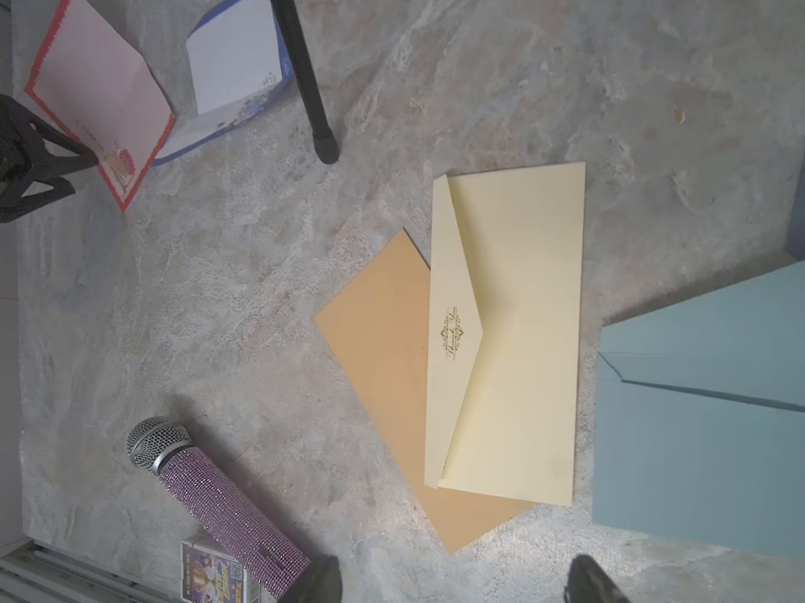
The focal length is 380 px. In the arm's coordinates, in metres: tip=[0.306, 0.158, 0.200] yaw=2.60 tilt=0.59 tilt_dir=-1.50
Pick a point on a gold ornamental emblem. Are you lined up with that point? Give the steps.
Gold ornamental emblem: pixel (452, 327)
Where the gripper would land: (545, 433)
Error right in the picture ≈ -0.072 m
Error up in the picture ≈ 0.072 m
Picture right, in the arm's axes = (cos(yaw), sin(yaw)) = (cos(2.60), sin(2.60)) = (-0.857, 0.516)
Picture up, in the arm's axes = (-sin(yaw), cos(yaw)) = (-0.516, -0.857)
Move = error right * picture right + error up * picture up = -0.072 * (-0.857, 0.516) + 0.072 * (-0.516, -0.857) = (0.025, -0.099) m
Goal = tip + move = (0.306, 0.158) + (0.025, -0.099) = (0.331, 0.059) m
Length of the move = sqrt(0.025^2 + (-0.099)^2) = 0.102 m
Lined up (within 0.02 m)? 0.102 >= 0.02, so no
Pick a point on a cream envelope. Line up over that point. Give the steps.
Cream envelope: pixel (505, 291)
Where the gripper would land: (545, 433)
Error right in the picture ≈ -0.030 m
Error up in the picture ≈ 0.096 m
Picture right, in the arm's axes = (cos(yaw), sin(yaw)) = (cos(2.60), sin(2.60)) = (-0.857, 0.516)
Picture up, in the arm's axes = (-sin(yaw), cos(yaw)) = (-0.516, -0.857)
Move = error right * picture right + error up * picture up = -0.030 * (-0.857, 0.516) + 0.096 * (-0.516, -0.857) = (-0.024, -0.098) m
Goal = tip + move = (0.306, 0.158) + (-0.024, -0.098) = (0.282, 0.060) m
Length of the move = sqrt((-0.024)^2 + (-0.098)^2) = 0.101 m
Lined up to begin with (within 0.02 m)? 0.101 >= 0.02, so no
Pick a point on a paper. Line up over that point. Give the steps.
Paper: pixel (374, 320)
Where the gripper would land: (545, 433)
Error right in the picture ≈ -0.143 m
Error up in the picture ≈ 0.079 m
Picture right, in the arm's axes = (cos(yaw), sin(yaw)) = (cos(2.60), sin(2.60)) = (-0.857, 0.516)
Picture up, in the arm's axes = (-sin(yaw), cos(yaw)) = (-0.516, -0.857)
Move = error right * picture right + error up * picture up = -0.143 * (-0.857, 0.516) + 0.079 * (-0.516, -0.857) = (0.082, -0.141) m
Goal = tip + move = (0.306, 0.158) + (0.082, -0.141) = (0.388, 0.017) m
Length of the move = sqrt(0.082^2 + (-0.141)^2) = 0.163 m
Lined up to begin with (within 0.02 m)? 0.163 >= 0.02, so no
